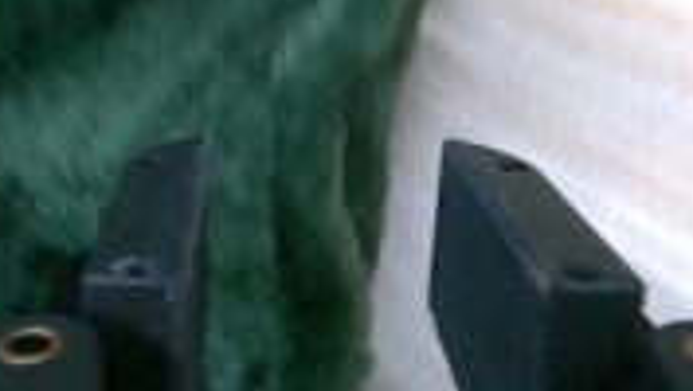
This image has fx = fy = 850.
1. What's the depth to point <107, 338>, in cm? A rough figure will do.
7 cm
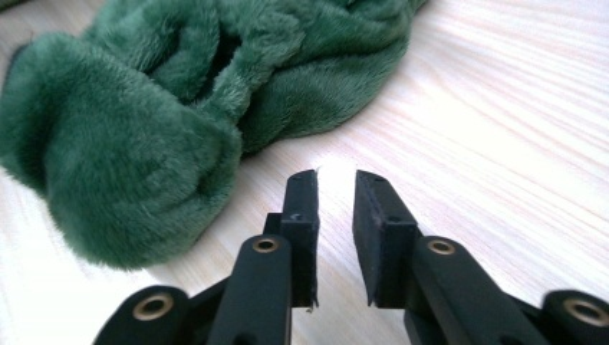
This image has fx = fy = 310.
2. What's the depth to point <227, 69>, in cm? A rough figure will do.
14 cm
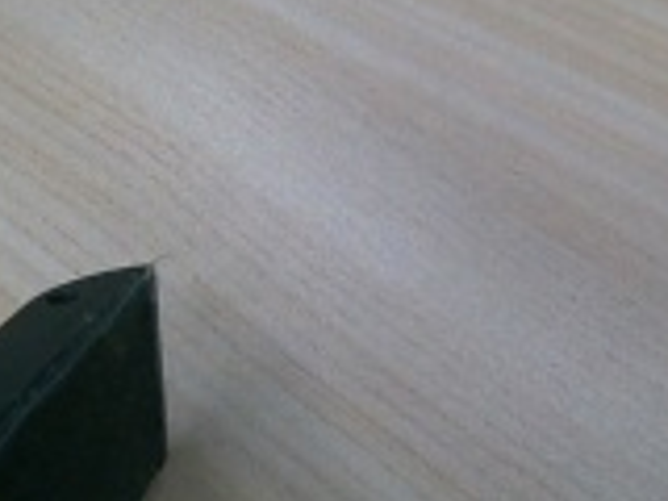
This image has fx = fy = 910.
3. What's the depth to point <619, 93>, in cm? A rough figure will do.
13 cm
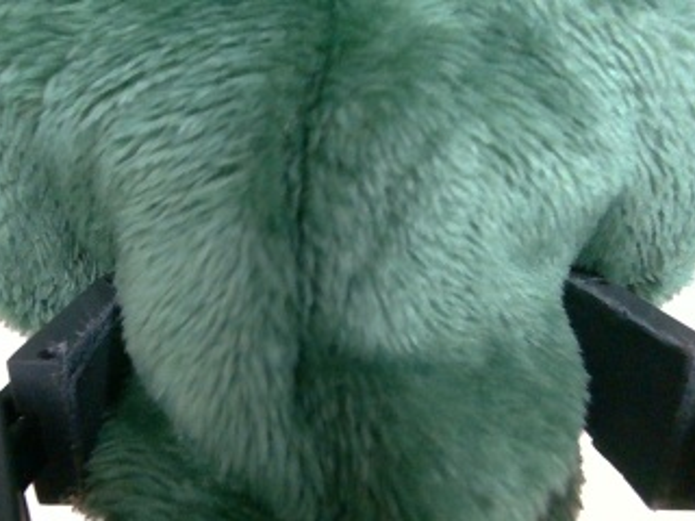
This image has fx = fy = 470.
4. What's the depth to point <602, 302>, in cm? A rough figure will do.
8 cm
